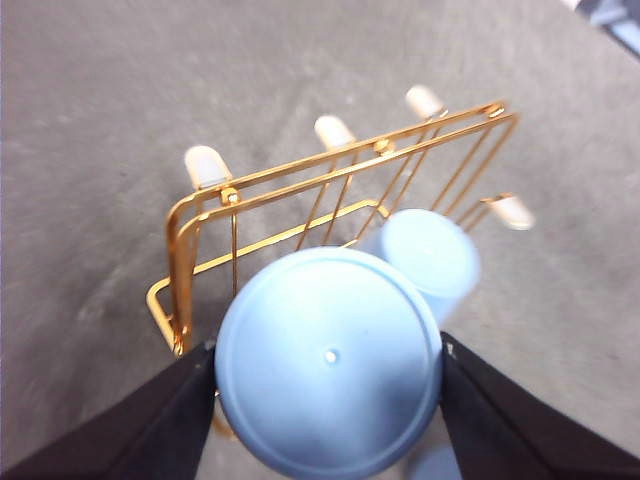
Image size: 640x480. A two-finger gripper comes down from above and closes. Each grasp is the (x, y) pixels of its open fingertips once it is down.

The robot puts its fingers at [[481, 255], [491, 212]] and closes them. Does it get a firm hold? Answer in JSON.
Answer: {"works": true}

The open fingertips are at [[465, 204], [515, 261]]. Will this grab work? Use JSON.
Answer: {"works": true}

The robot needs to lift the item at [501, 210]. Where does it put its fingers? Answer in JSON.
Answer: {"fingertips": [[456, 207], [514, 260]]}

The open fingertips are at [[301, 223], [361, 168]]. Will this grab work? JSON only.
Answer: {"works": false, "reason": "too_narrow"}

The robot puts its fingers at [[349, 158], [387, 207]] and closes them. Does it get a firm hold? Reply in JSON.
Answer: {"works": true}

